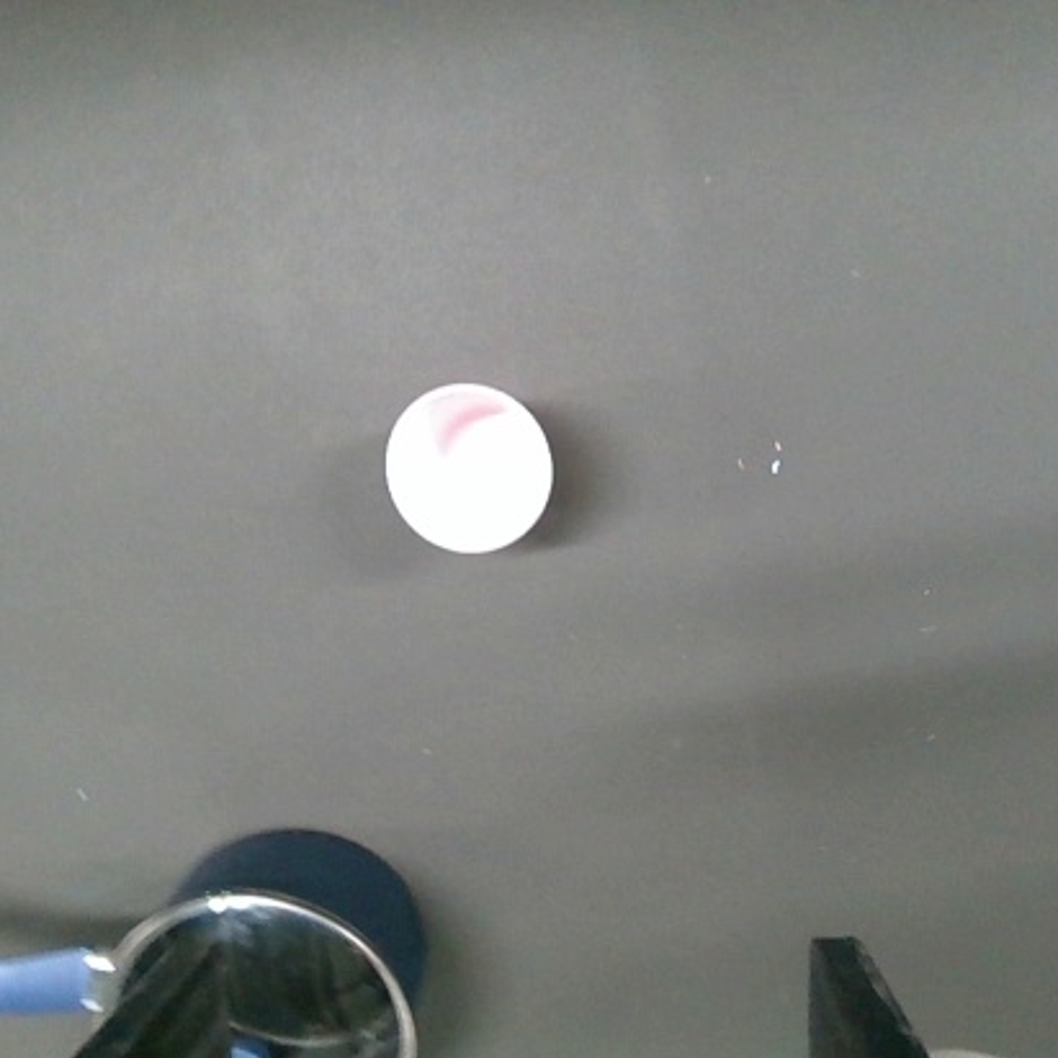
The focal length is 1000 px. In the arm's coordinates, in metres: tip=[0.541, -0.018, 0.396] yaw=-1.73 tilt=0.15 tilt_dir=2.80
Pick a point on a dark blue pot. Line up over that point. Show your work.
Dark blue pot: at (307, 889)
Going straight down, the gripper lands at: (584, 574)
Offset right in the picture ≈ -0.153 m
Offset up in the picture ≈ -0.162 m
Picture right, in the arm's axes = (cos(yaw), sin(yaw)) = (cos(-1.73), sin(-1.73)) = (-0.159, -0.987)
Picture up, in the arm's axes = (-sin(yaw), cos(yaw)) = (0.987, -0.159)
Move = offset right · picture right + offset up · picture up = -0.153 · (-0.159, -0.987) + (-0.162) · (0.987, -0.159) = (-0.136, 0.177) m
New position = tip + move = (0.541, -0.018) + (-0.136, 0.177) = (0.405, 0.159) m
Distance to move = √((-0.136)² + 0.177²) = 0.223 m
Already lined up (within 0.02 m)? 0.223 ≥ 0.02, so no
